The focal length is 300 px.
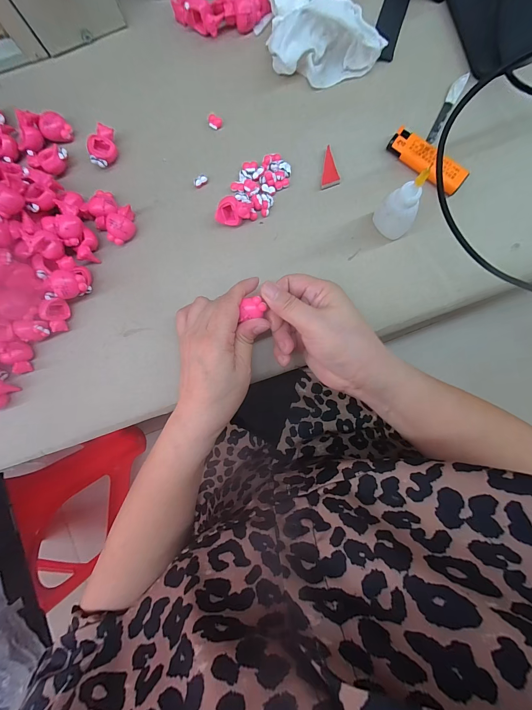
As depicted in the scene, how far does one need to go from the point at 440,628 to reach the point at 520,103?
43.4 centimetres

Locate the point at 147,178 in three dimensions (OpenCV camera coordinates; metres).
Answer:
(-0.121, -0.181, 0.308)

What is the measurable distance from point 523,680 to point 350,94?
43.8cm

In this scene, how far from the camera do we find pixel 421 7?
1.005 feet

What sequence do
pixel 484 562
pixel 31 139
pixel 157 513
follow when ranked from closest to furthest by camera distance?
pixel 484 562 → pixel 157 513 → pixel 31 139

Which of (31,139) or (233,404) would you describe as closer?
(233,404)

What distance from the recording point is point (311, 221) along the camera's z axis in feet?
0.990

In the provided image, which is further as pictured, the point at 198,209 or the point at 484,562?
the point at 198,209

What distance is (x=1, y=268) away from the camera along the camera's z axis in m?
0.260

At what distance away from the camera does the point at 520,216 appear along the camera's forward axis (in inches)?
11.58

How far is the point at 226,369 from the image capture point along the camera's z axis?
23.8 cm

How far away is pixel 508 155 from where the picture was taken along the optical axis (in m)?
0.297

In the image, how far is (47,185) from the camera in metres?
0.277

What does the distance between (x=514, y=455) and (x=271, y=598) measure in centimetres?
21.1

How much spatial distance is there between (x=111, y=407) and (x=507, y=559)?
320 mm

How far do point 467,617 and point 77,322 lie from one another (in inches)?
14.25

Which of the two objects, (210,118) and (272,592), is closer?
(272,592)

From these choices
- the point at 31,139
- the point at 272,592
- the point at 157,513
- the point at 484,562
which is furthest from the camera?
the point at 31,139

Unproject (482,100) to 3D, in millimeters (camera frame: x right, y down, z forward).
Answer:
(214, -252, 297)

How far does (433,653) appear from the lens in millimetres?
137

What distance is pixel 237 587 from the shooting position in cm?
19.2

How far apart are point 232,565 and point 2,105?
0.471 m

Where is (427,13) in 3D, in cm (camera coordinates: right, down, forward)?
(16.5, -34.9, 30.6)
